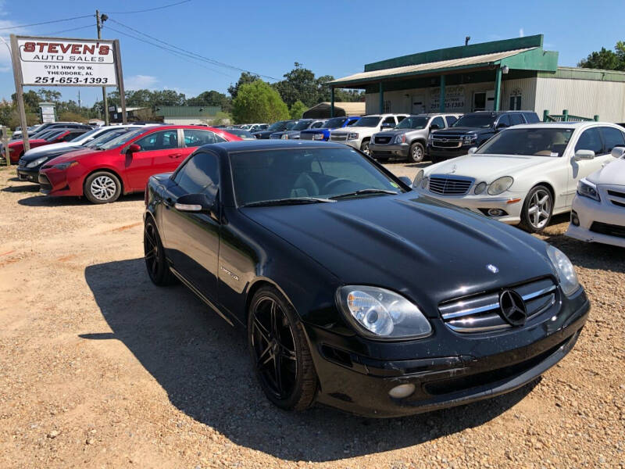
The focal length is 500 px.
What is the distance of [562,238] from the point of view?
6.72 metres

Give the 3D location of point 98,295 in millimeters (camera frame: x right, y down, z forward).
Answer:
(-2153, 608, 5016)

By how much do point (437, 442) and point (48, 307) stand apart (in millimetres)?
3791

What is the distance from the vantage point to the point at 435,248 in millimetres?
2865

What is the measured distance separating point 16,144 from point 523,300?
20.4 metres

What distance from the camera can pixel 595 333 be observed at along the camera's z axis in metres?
3.85

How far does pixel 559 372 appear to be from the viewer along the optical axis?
3.28m

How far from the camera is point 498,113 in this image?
15.8m

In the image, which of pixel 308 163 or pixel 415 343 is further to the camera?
pixel 308 163

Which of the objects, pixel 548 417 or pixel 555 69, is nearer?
pixel 548 417

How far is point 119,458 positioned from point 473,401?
182 cm

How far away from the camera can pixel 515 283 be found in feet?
8.71

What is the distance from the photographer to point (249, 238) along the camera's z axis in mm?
3168

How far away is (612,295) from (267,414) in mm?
3499

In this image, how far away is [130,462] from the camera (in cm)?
253

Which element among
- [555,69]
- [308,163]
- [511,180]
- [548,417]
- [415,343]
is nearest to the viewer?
[415,343]

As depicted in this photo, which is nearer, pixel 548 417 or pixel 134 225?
pixel 548 417

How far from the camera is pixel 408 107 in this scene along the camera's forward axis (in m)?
34.7

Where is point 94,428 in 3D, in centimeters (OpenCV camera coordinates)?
(-122, 109, 280)

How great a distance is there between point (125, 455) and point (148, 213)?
3.04 metres

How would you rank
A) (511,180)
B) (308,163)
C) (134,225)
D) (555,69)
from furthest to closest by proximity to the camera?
1. (555,69)
2. (134,225)
3. (511,180)
4. (308,163)

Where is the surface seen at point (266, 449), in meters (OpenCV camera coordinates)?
(-0.24, 1.12, 2.60)

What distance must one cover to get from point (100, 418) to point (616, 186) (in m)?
5.50
